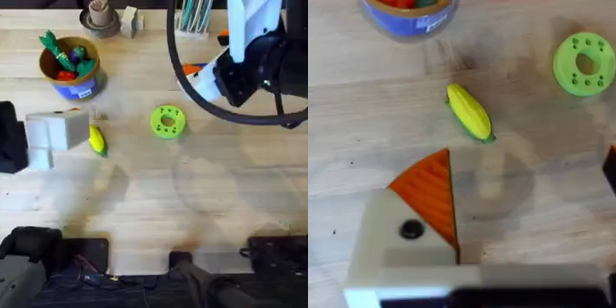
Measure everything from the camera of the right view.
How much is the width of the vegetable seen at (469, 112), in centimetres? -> Just about 3.5 centimetres.
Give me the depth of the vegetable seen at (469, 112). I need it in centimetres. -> The camera is 39.8 centimetres from the vegetable seen at (469, 112).
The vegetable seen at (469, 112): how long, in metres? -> 0.094 metres, roughly.
